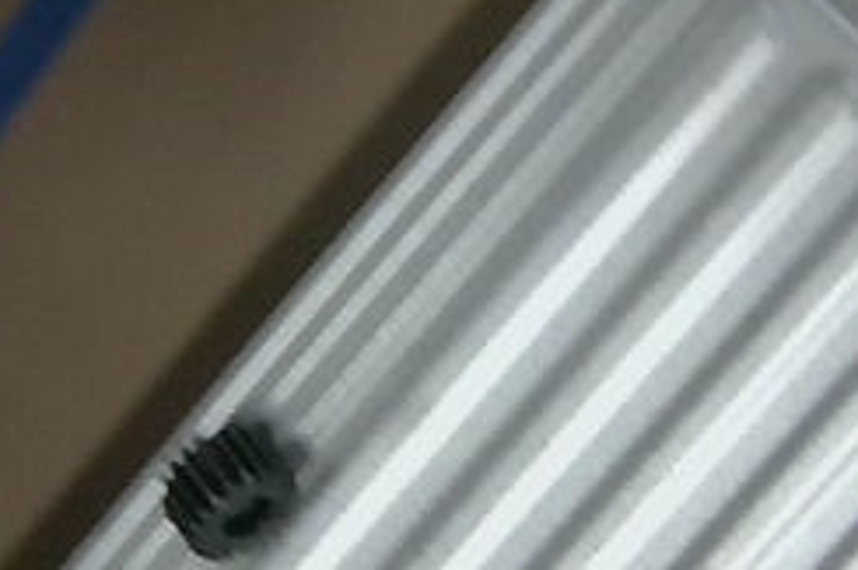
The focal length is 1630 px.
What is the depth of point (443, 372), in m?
0.288
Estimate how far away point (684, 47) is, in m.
0.282
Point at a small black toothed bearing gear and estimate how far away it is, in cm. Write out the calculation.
Location: (229, 480)
Edges: (179, 527), (283, 450)
Size in pixels = √((283 - 179)² + (527 - 450)²) = 129 px
Physical size ≈ 2.1 cm
Depth = focal length × physical size / size in pixels = 1630 × 2.1 / 129 = 26.5 cm
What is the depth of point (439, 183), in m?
0.284
